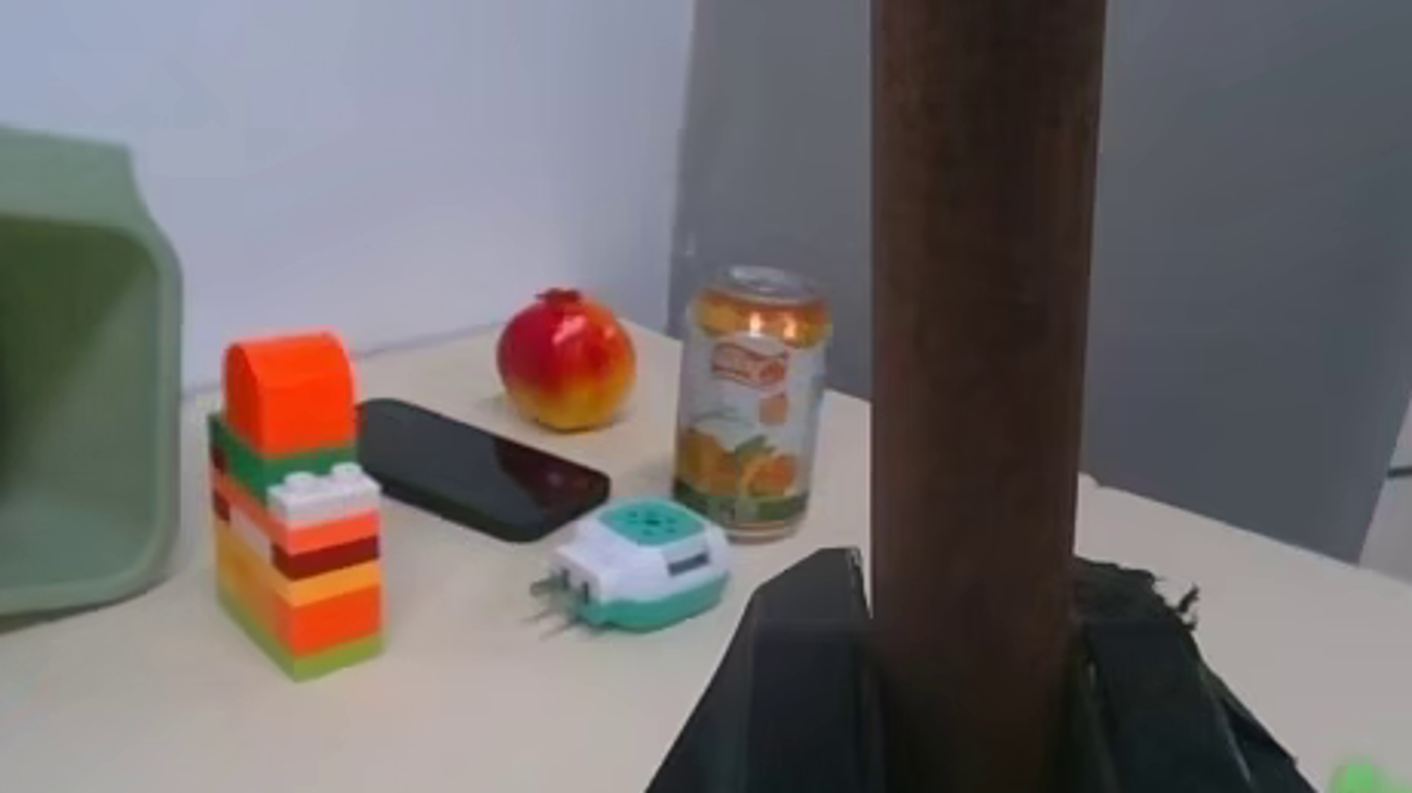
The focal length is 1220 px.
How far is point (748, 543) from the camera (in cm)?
53.8
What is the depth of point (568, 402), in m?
0.613
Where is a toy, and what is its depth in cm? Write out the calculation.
Position in the image: (298, 564)
Endpoints: (284, 340), (308, 679)
Span in pixels = √((308 − 284)² + (679 − 340)²) = 340 px
Physical span ≈ 11.2 cm
Distance from the camera = focal length × physical span / span in pixels = 1220 × 11.2 / 340 = 40.2 cm
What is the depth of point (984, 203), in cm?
6.6
